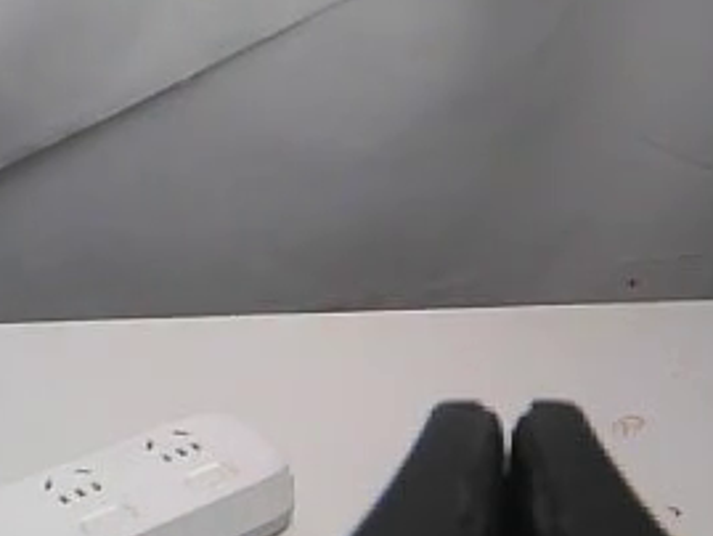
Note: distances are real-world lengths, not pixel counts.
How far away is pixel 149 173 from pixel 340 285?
166 mm

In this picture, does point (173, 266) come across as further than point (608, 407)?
Yes

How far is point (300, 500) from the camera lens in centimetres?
55.6

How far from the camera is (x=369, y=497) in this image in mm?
551

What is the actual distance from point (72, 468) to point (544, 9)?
0.526 meters

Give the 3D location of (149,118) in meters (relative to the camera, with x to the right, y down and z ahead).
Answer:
(-0.151, -0.111, 0.976)

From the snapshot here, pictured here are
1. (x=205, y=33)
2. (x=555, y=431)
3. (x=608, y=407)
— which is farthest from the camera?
(x=205, y=33)

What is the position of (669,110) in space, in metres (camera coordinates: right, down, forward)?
(0.229, -0.115, 0.937)

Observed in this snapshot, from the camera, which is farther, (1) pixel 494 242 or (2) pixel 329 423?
(1) pixel 494 242

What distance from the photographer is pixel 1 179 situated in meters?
1.007

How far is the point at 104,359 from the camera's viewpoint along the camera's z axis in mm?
697

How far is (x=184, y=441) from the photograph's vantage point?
21.51 inches

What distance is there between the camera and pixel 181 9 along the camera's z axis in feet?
3.079

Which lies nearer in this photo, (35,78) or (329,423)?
(329,423)

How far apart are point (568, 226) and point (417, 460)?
2.922 feet

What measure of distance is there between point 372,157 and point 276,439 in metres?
0.405

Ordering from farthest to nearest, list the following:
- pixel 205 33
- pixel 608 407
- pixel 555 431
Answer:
pixel 205 33 → pixel 608 407 → pixel 555 431

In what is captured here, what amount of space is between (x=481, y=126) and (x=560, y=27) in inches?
3.67

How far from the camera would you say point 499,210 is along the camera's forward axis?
981 millimetres

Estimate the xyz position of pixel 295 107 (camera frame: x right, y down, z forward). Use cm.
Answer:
(-4.5, -11.8, 96.2)

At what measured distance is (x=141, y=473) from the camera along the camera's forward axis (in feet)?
1.732

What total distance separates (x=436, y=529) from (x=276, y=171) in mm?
899

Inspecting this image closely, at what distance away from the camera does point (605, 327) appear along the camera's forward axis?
0.676 metres
